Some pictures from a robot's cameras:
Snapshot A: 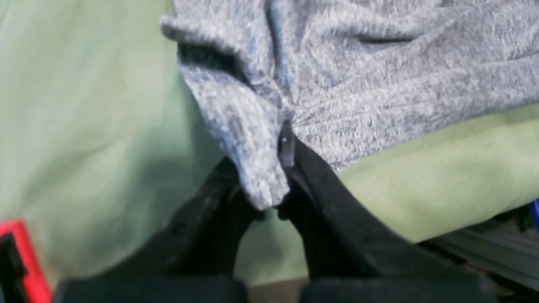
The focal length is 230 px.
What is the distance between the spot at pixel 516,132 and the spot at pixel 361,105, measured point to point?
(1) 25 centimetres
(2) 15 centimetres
2
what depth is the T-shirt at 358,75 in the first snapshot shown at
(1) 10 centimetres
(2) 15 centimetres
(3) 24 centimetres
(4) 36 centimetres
2
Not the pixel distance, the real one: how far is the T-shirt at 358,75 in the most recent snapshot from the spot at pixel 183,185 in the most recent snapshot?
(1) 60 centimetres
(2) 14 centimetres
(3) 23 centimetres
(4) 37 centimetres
2
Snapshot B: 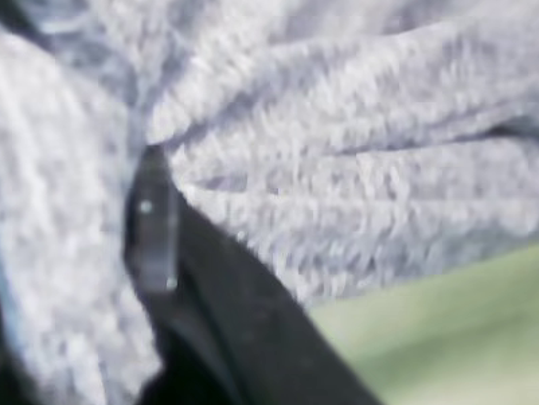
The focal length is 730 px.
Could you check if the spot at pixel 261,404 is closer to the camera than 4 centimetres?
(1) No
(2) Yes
1
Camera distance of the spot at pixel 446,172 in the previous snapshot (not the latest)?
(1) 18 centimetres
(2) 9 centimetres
1
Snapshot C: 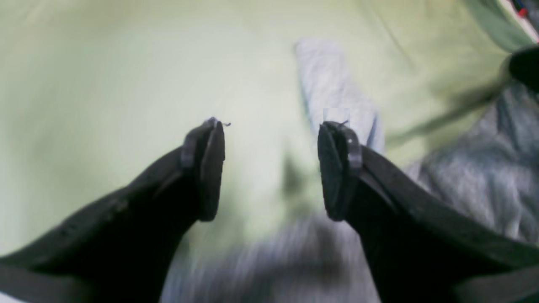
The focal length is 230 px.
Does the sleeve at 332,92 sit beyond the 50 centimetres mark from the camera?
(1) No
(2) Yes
1
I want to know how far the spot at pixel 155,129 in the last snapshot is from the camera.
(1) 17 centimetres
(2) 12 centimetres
1
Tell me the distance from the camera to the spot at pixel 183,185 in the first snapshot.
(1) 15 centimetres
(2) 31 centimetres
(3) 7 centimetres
1
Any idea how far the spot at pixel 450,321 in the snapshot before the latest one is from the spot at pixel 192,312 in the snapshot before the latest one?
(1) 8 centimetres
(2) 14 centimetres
2
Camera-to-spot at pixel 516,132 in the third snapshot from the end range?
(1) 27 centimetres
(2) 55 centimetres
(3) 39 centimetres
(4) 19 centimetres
4
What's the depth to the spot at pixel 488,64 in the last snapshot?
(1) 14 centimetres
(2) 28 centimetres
2
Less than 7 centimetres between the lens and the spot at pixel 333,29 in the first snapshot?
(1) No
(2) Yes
1
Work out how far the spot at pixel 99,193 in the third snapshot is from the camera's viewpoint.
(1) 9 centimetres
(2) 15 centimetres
2
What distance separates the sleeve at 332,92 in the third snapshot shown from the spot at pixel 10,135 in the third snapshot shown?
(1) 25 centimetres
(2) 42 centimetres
1
